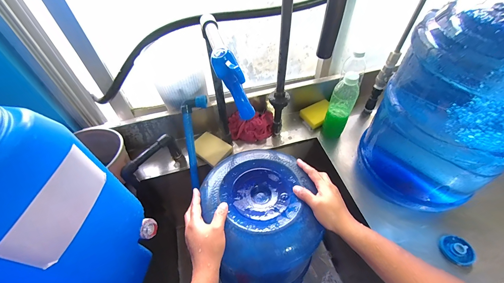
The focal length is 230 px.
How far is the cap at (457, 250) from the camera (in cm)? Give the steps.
Endpoints: (440, 237), (474, 263)
Physical size ~ 8.8 cm
Size in the image = sqrt((474 - 440)**2 + (263 - 237)**2) = 43 px
Depth = focal length * physical size / size in the image = 230 * 8.8 / 43 = 47.1 cm
